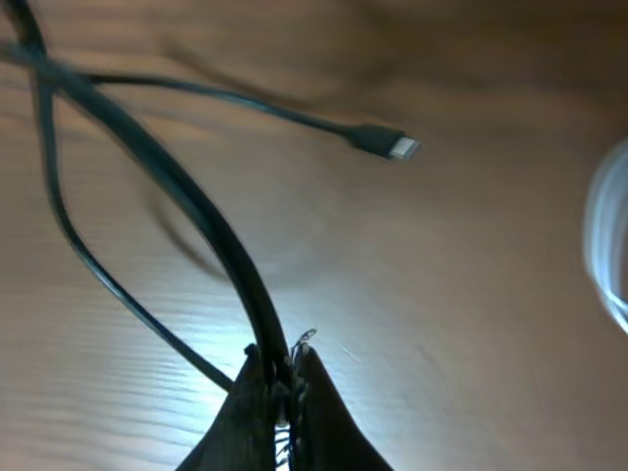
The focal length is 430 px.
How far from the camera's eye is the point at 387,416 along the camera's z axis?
0.717ft

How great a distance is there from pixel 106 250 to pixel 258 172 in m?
0.090

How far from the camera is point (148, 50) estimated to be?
20.1cm

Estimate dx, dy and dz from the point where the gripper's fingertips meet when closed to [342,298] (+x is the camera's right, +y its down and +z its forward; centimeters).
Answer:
(2.3, -0.3, 11.8)

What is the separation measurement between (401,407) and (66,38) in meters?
0.251

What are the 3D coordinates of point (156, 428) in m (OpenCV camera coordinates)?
(-0.085, 0.104, 0.221)

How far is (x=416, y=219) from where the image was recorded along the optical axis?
20.8 cm

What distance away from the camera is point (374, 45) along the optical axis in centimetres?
20.0

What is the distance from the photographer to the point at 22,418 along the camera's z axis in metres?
0.222

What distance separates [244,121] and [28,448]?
218 millimetres

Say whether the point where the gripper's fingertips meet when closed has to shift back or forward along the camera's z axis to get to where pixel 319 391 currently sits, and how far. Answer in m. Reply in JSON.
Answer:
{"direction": "back", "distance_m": 0.023}

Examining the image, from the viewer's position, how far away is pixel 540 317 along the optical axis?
212 millimetres

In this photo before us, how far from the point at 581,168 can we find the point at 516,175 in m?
0.029

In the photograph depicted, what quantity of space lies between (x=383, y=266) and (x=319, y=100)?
8.6 centimetres

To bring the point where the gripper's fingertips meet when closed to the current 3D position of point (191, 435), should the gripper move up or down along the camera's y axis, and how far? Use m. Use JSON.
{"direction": "down", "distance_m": 0.072}

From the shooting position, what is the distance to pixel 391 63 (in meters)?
0.201

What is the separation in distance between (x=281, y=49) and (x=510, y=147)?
0.116 meters

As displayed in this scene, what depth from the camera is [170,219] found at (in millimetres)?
209

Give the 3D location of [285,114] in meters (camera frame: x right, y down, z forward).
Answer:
(-0.014, -0.058, 0.204)

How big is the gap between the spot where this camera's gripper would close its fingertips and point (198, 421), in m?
0.151

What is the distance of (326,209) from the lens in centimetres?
20.8

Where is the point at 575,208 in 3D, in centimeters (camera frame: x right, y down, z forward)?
(12.0, -1.2, 20.7)
